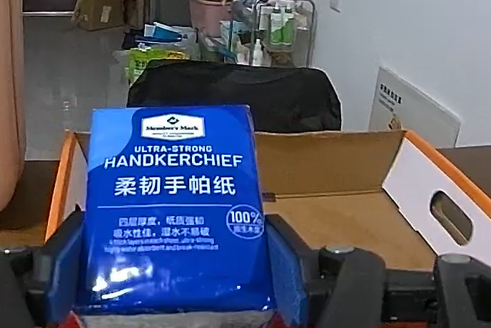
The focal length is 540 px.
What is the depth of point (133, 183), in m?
0.148
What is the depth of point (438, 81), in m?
1.244
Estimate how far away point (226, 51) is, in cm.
243.0
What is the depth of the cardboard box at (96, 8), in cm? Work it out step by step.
Real size ≈ 39.3 cm
Opposite edges: (75, 8), (124, 8)
Apparent size = 124 - 75 = 49 px
Distance from the camera = focal length × real size / apparent size = 540 × 39.3 / 49 = 433.1 cm
